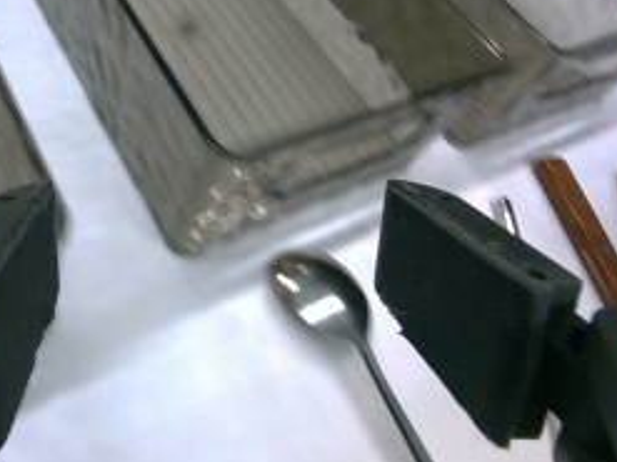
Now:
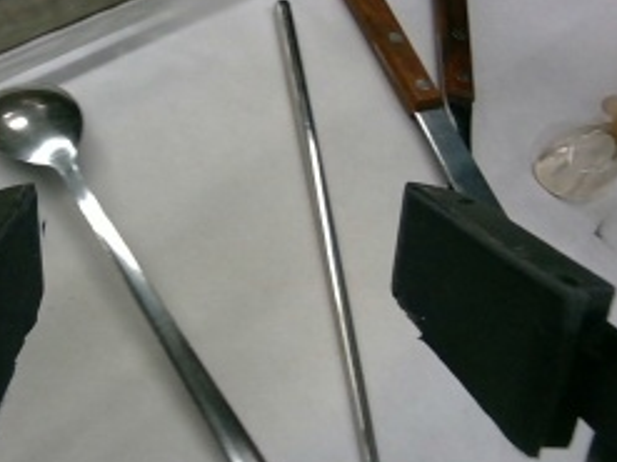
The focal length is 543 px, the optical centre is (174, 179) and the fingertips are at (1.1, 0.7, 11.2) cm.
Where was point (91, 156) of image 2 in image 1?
[368, 329]
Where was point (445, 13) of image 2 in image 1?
out of view
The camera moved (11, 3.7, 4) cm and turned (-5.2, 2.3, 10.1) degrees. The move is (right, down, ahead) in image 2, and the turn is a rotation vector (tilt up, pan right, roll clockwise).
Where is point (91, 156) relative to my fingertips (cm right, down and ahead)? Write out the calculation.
Match in image 1: (368, 329)
Lens distortion: small
Corrected for the turn = (368, 329) rotated by (5.2, -2.3, -10.1) degrees = (359, 243)
Disparity in x = 359 − 91 = 268 px
Pixels from centre = 359 − 174 = 185 px
Depth = (focal length × move right − pixels from centre × move ahead) ÷ disparity = (543 × 11 − 185 × 4) ÷ 268 = (5973 − 740) ÷ 268 = 5233 ÷ 268 = 19.5 cm
Right of the camera = (x − centre x) × depth ÷ focal length = (91 − 174) × 19.5 ÷ 543 = -3.0 cm
Down from the camera = (y − centre y) × depth ÷ focal length = (156 − 179) × 19.5 ÷ 543 = -0.8 cm
Offset = (right, down, depth) − fingertips = (-3.0, -0.8, 19.5) − (1.1, 0.7, 11.2) = (-4.1, -1.5, 8.3) cm
Is that point where the fingertips would close? no
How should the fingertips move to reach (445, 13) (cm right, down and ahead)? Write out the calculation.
Match in image 1: out of view, so can't triangulate
Estimated depth ≈ 25.6 cm
Right of the camera = (x − centre x) × depth ÷ focal length = (445 − 174) × 25.6 ÷ 543 = 12.8 cm
Down from the camera = (y − centre y) × depth ÷ focal length = (13 − 179) × 25.6 ÷ 543 = -7.8 cm
Offset = (right, down, depth) − fingertips = (12.8, -7.8, 25.6) − (1.1, 0.7, 11.2) = (11.7, -8.5, 14.4) cm
Is that point where the fingertips would close? no
